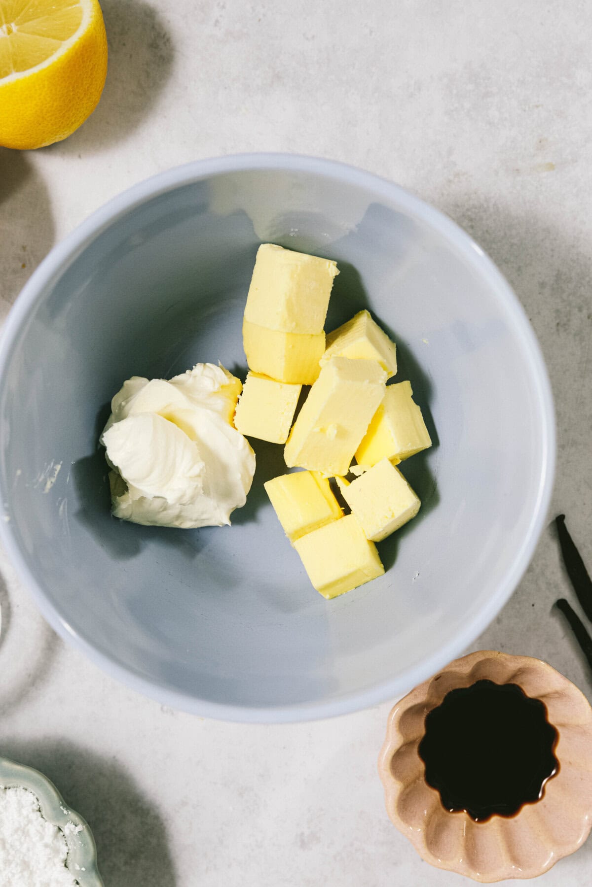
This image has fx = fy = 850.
farther object (the cubed butter at [335, 416] | the dark liquid in dish): the dark liquid in dish
the cubed butter at [335, 416] long side: 46 millimetres
estimated width of the white cream cheese: 59 millimetres
gripper opening for the cubed butter at [335, 416]: 25 millimetres
